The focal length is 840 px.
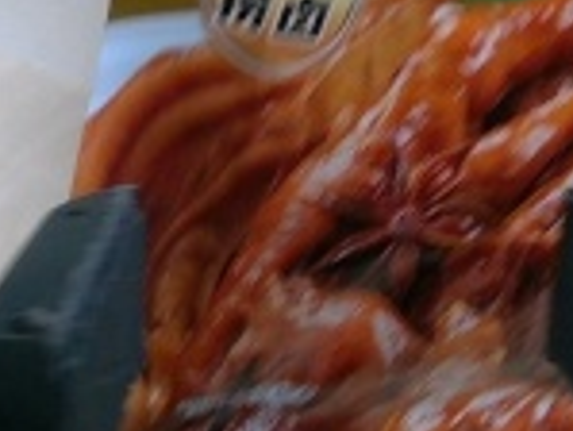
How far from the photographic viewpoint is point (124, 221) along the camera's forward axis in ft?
0.305

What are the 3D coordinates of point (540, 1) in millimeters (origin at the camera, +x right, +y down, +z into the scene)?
(45, -38, 149)

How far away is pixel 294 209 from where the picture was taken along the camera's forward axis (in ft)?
0.478

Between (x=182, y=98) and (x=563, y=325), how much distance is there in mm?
70

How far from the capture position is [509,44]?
5.90 inches

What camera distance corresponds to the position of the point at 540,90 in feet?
0.507

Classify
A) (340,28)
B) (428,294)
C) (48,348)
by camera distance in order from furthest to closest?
(428,294)
(340,28)
(48,348)

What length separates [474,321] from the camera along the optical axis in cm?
16.6

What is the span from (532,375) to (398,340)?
0.124 feet

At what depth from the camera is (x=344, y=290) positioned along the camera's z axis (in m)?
0.153

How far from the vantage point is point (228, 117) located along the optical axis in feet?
0.458

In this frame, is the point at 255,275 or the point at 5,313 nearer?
the point at 5,313

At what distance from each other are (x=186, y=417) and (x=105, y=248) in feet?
0.250

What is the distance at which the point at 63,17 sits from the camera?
23.1 cm

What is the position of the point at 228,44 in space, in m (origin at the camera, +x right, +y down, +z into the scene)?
(-0.009, -0.028, 0.136)

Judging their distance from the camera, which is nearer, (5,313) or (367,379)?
(5,313)

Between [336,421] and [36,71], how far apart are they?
149mm

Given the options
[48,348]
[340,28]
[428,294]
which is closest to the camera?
[48,348]

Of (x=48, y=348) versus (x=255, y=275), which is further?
(x=255, y=275)

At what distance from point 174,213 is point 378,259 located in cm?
3.9

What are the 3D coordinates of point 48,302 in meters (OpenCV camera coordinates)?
(-0.021, 0.008, 0.075)

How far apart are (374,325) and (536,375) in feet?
0.149

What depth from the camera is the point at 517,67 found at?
0.152m
